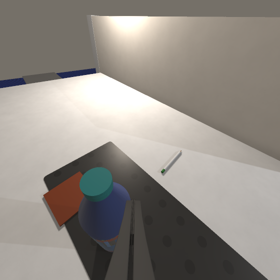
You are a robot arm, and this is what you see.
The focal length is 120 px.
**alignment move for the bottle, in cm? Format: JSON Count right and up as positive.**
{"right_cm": -3.1, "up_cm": -2.8}

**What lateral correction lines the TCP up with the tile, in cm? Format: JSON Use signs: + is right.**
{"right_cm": -17.2}

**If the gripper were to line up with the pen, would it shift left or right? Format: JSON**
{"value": "right"}

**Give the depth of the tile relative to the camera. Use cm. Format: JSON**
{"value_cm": 30.1}

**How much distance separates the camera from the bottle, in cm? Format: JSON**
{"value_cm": 12.9}

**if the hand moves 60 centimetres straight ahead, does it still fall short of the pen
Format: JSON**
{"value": false}

